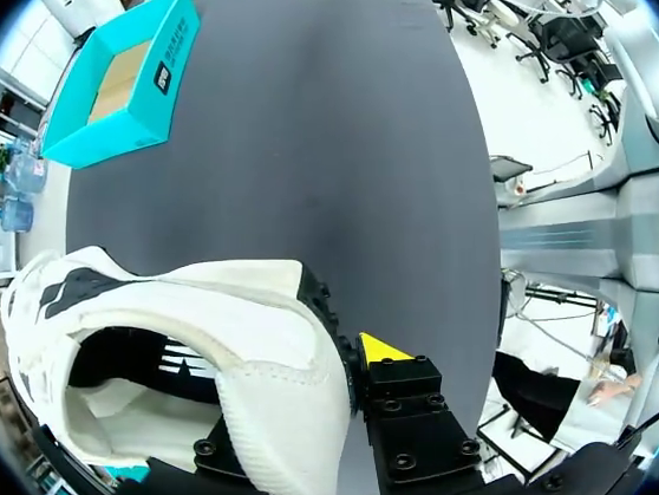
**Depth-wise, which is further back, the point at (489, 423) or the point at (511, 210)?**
point at (489, 423)

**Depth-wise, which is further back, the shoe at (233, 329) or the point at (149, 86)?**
point at (149, 86)

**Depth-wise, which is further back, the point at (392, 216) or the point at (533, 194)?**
point at (533, 194)

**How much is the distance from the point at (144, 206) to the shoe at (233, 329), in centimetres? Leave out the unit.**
44.3

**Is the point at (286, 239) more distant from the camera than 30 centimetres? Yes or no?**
Yes.

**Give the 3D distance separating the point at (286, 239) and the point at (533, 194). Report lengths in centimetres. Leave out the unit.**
85.6

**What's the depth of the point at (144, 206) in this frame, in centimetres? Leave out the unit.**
36.3

